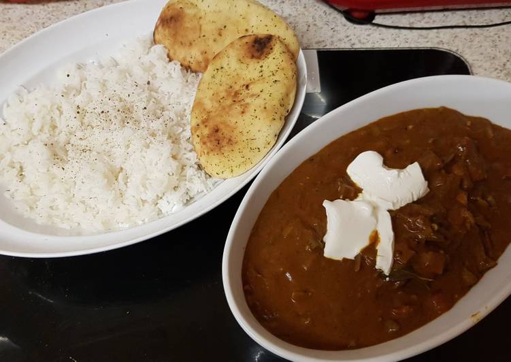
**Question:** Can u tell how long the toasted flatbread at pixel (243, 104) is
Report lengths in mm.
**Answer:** Around 125 mm long.

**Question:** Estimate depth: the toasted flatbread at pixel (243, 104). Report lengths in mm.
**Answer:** 520 mm.

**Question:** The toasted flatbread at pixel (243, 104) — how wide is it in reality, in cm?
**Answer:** Looks like 7.6 cm.

